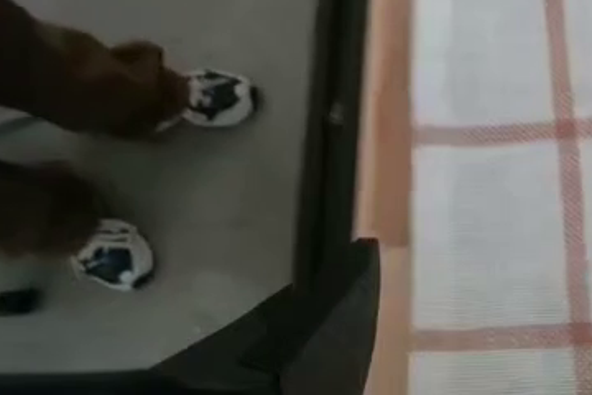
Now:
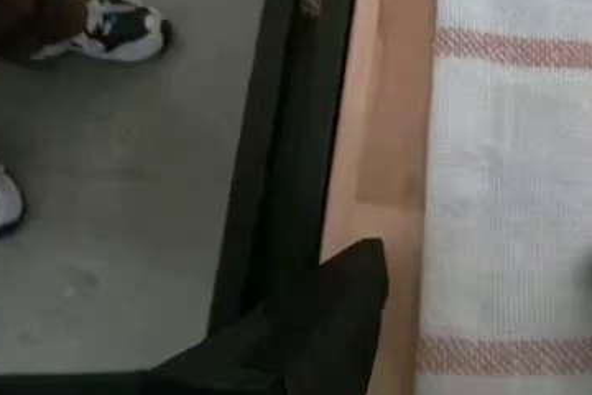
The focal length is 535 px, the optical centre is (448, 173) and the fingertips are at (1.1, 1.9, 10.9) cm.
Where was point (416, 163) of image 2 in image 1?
[406, 220]
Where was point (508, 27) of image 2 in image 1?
[460, 120]
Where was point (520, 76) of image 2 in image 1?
[471, 153]
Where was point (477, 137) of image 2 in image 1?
[443, 198]
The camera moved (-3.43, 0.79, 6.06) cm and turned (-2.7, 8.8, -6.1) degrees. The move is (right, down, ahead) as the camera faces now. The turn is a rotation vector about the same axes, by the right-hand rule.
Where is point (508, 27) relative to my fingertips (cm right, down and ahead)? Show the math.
In image 1: (460, 120)
Lens distortion: small
With the camera's turn undone = (460, 120) rotated by (2.7, -8.8, 6.1) degrees = (384, 91)
Shift in x = 384 - 508 = -124 px
Pixels from centre = 384 - 448 = -64 px
Depth = (focal length × move right - pixels from centre × move ahead) / shift = (535 × (-3.43) - (-64) × 6.06) / (-124) = (-1835.05 - (-387.84)) / (-124) = -1447.21 / (-124) = 11.7 cm
Right of the camera = (x - centre x) × depth / focal length = (508 - 448) × 11.7 / 535 = 1.3 cm
Down from the camera = (y - centre y) × depth / focal length = (27 - 173) × 11.7 / 535 = -3.2 cm
Offset = (right, down, depth) - fingertips = (1.3, -3.2, 11.7) - (1.1, 1.9, 10.9) = (0.2, -5.1, 0.8) cm
If I closed now, would that point be between the fingertips? no
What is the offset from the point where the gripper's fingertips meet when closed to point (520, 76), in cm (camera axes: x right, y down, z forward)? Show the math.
In image 1: (471, 153)
Lens distortion: small
With the camera's turn undone = (471, 153) rotated by (2.7, -8.8, 6.1) degrees = (392, 126)
Shift in x = 392 - 520 = -128 px
Pixels from centre = 392 - 448 = -56 px
Depth = (focal length × move right - pixels from centre × move ahead) / shift = (535 × (-3.43) - (-56) × 6.06) / (-128) = (-1835.05 - (-339.36)) / (-128) = -1495.69 / (-128) = 11.7 cm
Right of the camera = (x - centre x) × depth / focal length = (520 - 448) × 11.7 / 535 = 1.6 cm
Down from the camera = (y - centre y) × depth / focal length = (76 - 173) × 11.7 / 535 = -2.1 cm
Offset = (right, down, depth) - fingertips = (1.6, -2.1, 11.7) - (1.1, 1.9, 10.9) = (0.5, -4.0, 0.8) cm
If I closed now, would that point be between the fingertips? no
